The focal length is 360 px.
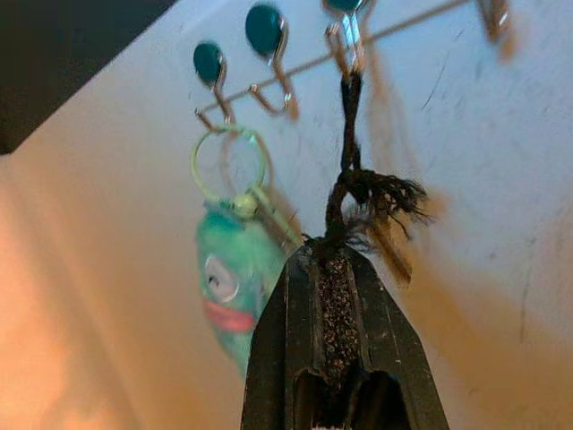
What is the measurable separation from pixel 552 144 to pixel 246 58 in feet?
0.407

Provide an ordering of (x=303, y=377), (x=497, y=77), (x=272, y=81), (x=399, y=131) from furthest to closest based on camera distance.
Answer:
1. (x=272, y=81)
2. (x=399, y=131)
3. (x=497, y=77)
4. (x=303, y=377)

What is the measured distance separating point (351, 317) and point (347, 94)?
0.304 ft

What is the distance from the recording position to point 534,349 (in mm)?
132

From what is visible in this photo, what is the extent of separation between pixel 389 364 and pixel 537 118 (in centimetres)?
8.8

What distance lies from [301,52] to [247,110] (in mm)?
44

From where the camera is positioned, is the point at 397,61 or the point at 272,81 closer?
the point at 397,61

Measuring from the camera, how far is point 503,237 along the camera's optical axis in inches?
4.91

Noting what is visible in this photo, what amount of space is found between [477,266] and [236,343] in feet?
0.389

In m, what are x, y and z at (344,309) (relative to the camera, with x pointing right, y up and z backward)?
(0.012, -0.022, -0.079)

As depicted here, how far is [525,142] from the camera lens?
111mm

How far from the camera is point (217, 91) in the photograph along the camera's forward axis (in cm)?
18.5

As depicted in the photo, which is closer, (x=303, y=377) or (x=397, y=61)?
(x=303, y=377)

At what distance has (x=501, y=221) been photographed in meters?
0.123

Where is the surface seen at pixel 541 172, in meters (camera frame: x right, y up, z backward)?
(0.078, 0.011, -0.111)

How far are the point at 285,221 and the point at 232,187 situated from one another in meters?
0.041

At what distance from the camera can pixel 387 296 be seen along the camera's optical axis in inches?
3.29

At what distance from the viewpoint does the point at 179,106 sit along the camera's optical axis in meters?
0.210

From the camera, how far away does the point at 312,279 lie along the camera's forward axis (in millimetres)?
85

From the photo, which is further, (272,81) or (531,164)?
(272,81)

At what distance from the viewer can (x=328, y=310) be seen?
0.258ft

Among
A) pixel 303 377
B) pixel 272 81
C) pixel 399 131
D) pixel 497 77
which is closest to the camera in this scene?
pixel 303 377

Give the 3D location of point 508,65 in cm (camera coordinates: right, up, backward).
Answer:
(6.5, 4.2, -10.6)
